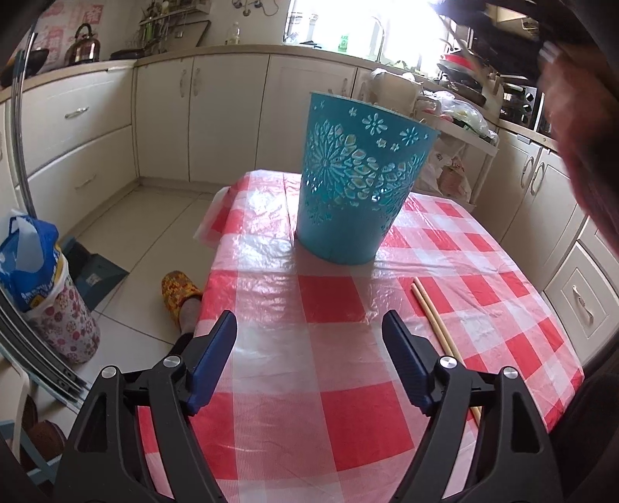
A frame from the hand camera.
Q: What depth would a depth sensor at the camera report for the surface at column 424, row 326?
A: Estimated at 20.0 cm.
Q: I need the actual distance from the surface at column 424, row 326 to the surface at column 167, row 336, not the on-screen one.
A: 65.4 cm
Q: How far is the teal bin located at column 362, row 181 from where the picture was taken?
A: 18.9 cm from the camera.
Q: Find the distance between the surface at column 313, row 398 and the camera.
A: The depth is 13.3 cm.
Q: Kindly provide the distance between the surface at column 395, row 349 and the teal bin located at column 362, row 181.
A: Estimated: 13.8 cm.
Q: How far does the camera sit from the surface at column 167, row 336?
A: About 56.6 cm from the camera.
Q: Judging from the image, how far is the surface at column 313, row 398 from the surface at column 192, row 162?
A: Just about 126.8 cm.
